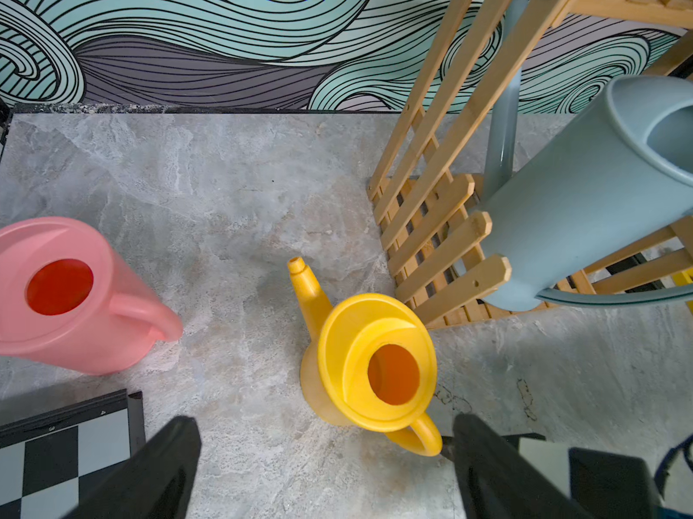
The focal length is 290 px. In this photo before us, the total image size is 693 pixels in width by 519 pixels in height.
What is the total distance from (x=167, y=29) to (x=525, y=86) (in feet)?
1.984

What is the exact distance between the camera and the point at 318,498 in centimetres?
26.9

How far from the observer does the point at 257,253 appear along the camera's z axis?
0.354 meters

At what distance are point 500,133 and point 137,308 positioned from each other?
41.1 cm

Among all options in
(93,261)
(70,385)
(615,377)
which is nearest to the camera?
(93,261)

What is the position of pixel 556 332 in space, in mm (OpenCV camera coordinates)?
(281, 93, 414)

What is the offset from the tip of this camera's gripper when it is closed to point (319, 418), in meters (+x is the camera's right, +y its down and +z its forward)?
(-0.022, 0.102, 0.202)

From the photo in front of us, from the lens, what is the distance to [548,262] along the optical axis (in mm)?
312

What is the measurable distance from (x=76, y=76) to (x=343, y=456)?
56.0 centimetres

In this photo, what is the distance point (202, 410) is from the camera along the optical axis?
27.3 cm

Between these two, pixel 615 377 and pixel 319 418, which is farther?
pixel 615 377

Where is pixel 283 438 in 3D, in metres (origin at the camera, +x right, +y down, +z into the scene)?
(-0.063, 0.166, 0.281)

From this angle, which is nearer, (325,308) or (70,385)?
(325,308)

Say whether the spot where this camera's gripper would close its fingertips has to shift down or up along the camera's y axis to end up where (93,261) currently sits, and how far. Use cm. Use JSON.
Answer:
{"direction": "up", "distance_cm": 5.1}

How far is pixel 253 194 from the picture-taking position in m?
0.388

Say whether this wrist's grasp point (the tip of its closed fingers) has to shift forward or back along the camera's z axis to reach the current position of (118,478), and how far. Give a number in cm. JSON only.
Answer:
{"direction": "back", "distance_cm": 3.2}

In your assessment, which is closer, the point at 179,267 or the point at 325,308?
the point at 325,308

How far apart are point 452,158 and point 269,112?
0.336 m

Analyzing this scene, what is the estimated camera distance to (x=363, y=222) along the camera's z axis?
413 millimetres

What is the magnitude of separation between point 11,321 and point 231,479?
0.678 ft

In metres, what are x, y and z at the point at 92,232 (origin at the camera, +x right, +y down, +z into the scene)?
(-0.189, -0.018, 0.202)

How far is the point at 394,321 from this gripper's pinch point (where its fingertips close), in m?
0.123

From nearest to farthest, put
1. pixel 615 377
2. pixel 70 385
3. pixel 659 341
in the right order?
pixel 70 385, pixel 615 377, pixel 659 341

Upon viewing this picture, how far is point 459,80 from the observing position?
25.0 cm

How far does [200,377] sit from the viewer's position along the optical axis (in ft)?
0.929

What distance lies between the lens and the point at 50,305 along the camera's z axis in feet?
0.643

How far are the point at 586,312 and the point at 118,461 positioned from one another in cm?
57.2
